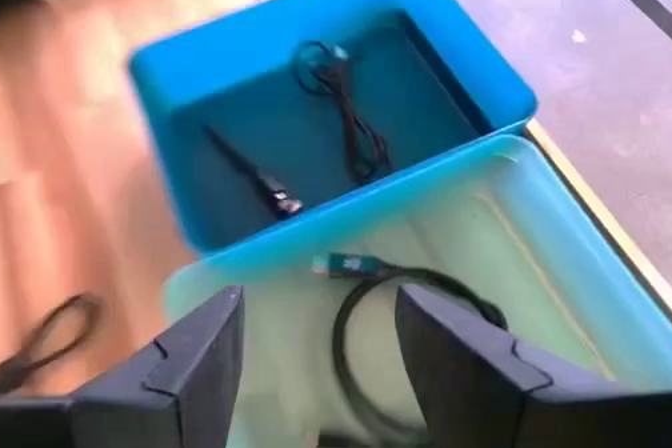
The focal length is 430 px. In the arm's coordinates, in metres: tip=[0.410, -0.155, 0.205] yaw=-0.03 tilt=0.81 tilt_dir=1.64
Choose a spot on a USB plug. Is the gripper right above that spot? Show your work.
USB plug: pixel (347, 264)
Spot straight below the gripper: (334, 383)
Offset right in the image ≈ 0.013 m
Offset up in the image ≈ 0.081 m
Image right, in the arm's axes = (cos(yaw), sin(yaw)) = (cos(-0.03), sin(-0.03)) = (1.000, -0.030)
Image up, in the arm's axes = (-sin(yaw), cos(yaw)) = (0.030, 1.000)
Move = offset right · image right + offset up · image up = 0.013 · (1.000, -0.030) + 0.081 · (0.030, 1.000) = (0.015, 0.081) m
Target = tip + move = (0.410, -0.155) + (0.015, 0.081) = (0.425, -0.074) m
Distance to move = √(0.015² + 0.081²) = 0.082 m
Lined up (within 0.02 m)? 0.082 ≥ 0.02, so no
